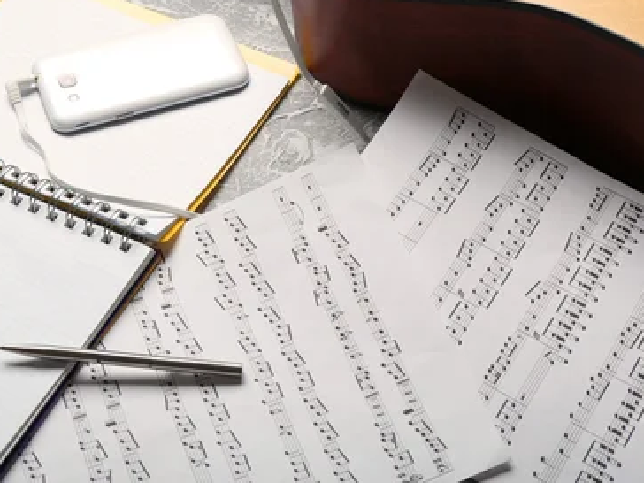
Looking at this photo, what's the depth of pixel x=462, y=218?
Seen from the camera, pixel x=462, y=218 lies at a depth of 1016 mm.
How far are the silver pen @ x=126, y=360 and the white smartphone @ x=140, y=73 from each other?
Taking depth into account, the silver pen @ x=126, y=360 and the white smartphone @ x=140, y=73 are 205 mm apart.
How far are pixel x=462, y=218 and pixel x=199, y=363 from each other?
The direct distance between pixel x=462, y=218 and pixel x=199, y=363 works out to 182 mm.
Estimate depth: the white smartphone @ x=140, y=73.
The picture puts the white smartphone @ x=140, y=73 at a depth of 1083 mm.
